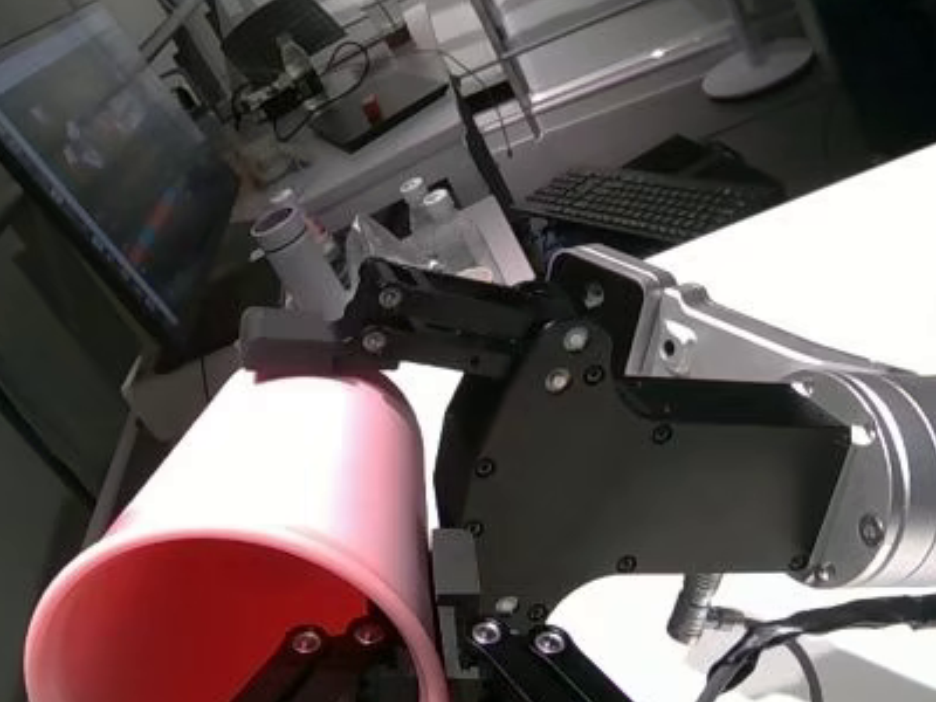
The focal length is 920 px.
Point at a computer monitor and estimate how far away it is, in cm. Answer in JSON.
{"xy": [87, 186], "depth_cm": 101.5}
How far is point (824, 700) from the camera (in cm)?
39.0
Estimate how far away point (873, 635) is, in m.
0.402
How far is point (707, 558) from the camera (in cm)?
22.3
